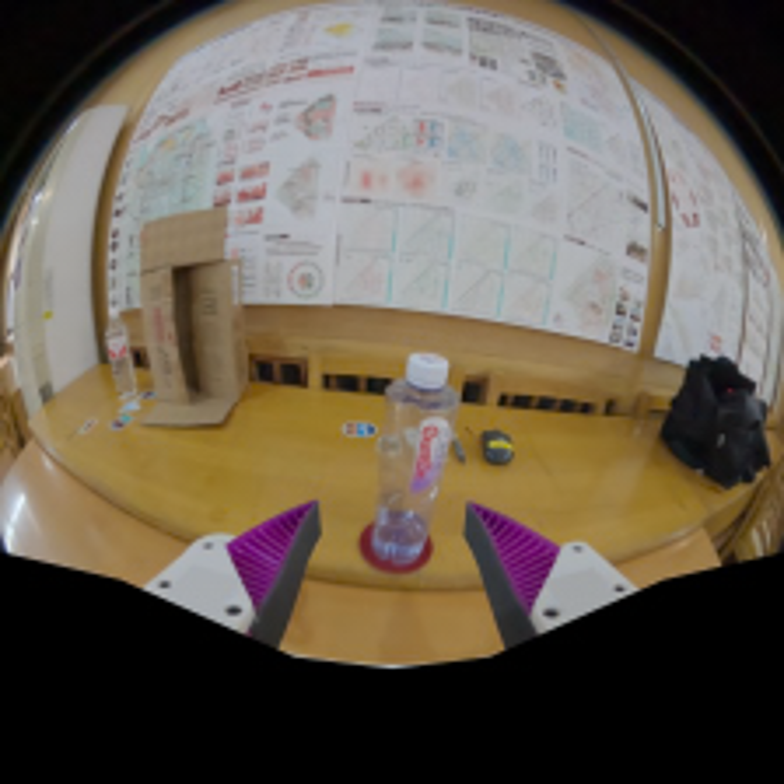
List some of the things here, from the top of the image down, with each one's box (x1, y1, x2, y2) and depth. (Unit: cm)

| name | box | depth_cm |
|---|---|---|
| cardboard box | [140, 210, 248, 427] | 50.4 |
| clear plastic bottle | [371, 354, 458, 567] | 23.8 |
| black yellow tape measure | [480, 430, 514, 466] | 49.5 |

